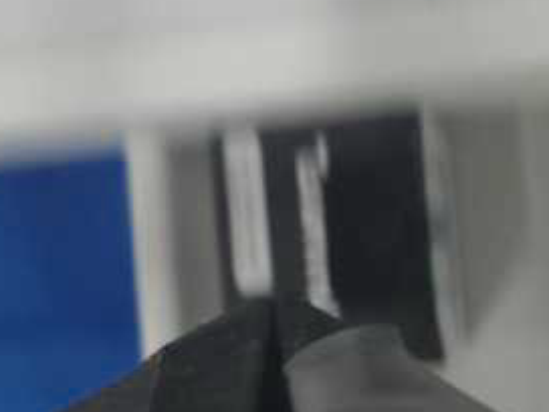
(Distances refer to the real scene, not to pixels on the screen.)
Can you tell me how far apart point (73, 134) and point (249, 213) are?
0.142ft

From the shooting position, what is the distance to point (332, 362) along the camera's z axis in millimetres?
124

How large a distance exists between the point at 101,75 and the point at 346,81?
0.167 ft

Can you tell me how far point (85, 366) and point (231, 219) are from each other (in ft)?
0.247

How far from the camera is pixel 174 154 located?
310 mm

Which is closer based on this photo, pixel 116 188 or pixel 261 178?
pixel 261 178

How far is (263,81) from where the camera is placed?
0.266m

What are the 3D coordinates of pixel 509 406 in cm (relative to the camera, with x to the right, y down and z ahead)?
(5.8, 5.0, 32.4)

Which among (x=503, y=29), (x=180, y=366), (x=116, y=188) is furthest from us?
(x=116, y=188)

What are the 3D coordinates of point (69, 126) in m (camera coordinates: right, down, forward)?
(-0.043, -0.017, 0.273)

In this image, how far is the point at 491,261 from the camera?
32.7 cm

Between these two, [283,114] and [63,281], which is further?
[63,281]

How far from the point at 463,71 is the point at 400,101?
0.047ft

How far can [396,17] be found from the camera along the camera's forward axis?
0.262m

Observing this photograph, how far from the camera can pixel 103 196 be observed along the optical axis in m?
0.343

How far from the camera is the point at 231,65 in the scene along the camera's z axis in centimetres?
26.8

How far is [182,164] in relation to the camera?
310 millimetres

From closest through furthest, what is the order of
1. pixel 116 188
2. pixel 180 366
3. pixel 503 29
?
pixel 180 366 → pixel 503 29 → pixel 116 188

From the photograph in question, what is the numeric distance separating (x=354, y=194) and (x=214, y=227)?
0.135 feet

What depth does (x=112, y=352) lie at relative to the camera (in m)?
0.342

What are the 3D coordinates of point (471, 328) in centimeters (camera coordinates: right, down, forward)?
(4.9, 3.0, 32.7)

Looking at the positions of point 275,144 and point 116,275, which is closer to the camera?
point 275,144

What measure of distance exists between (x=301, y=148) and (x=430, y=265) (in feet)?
0.123
